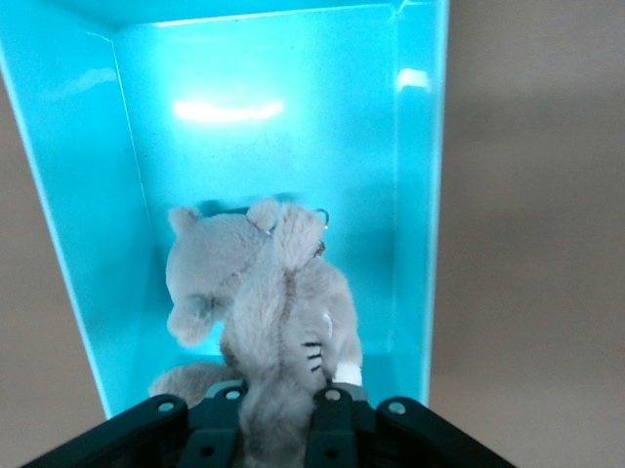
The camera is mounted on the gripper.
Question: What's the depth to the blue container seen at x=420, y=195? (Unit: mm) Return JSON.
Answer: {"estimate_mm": 243}

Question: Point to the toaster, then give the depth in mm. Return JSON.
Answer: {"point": null, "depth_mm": null}

